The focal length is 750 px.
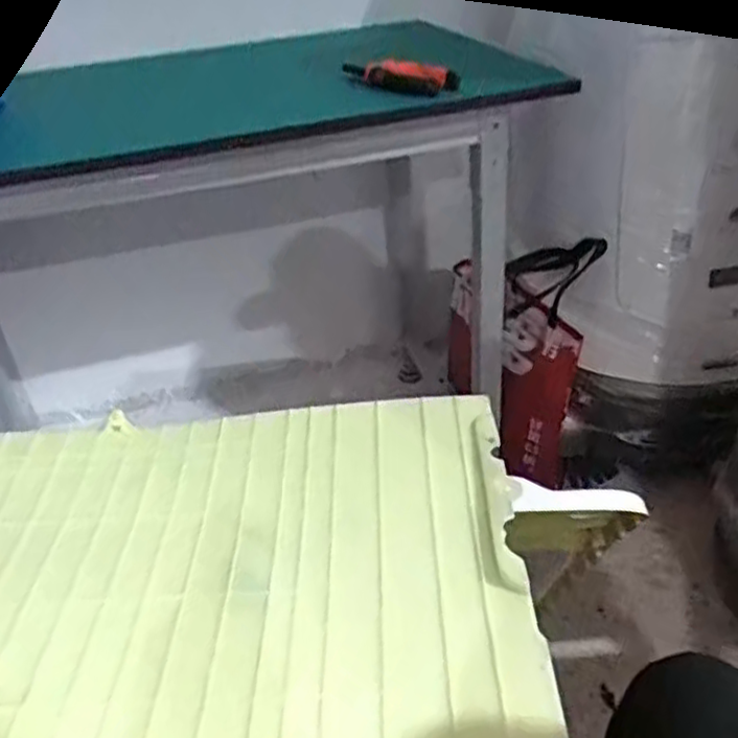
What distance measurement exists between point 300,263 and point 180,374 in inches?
14.84

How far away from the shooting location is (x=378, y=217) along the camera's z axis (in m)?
1.59

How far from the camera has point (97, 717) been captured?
384 mm

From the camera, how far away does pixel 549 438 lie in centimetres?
135.7

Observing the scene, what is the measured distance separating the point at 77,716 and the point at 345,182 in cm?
128.3

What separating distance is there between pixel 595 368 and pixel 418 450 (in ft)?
3.09

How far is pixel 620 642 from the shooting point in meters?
1.11

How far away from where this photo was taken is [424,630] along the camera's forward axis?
41.9cm

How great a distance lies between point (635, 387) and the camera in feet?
4.53

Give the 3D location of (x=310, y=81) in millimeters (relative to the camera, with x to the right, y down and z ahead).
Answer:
(-86, -426, 1109)

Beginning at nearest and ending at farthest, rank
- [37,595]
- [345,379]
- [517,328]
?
[37,595] < [517,328] < [345,379]

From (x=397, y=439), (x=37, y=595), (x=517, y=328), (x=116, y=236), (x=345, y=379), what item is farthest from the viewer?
(x=345, y=379)

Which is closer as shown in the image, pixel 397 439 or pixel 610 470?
pixel 397 439

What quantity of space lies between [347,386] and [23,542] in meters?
1.35

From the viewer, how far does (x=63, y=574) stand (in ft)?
1.55

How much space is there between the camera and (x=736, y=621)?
3.678ft

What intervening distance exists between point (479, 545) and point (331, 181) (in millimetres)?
1202

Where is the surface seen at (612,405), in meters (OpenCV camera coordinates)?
(0.450, 0.067, 1.390)

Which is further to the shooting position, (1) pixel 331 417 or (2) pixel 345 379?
(2) pixel 345 379

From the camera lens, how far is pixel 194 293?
175.3 cm

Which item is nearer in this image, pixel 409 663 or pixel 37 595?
pixel 409 663

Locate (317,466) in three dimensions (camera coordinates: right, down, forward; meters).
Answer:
(-0.037, 0.069, 0.531)

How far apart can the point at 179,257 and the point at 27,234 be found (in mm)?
313
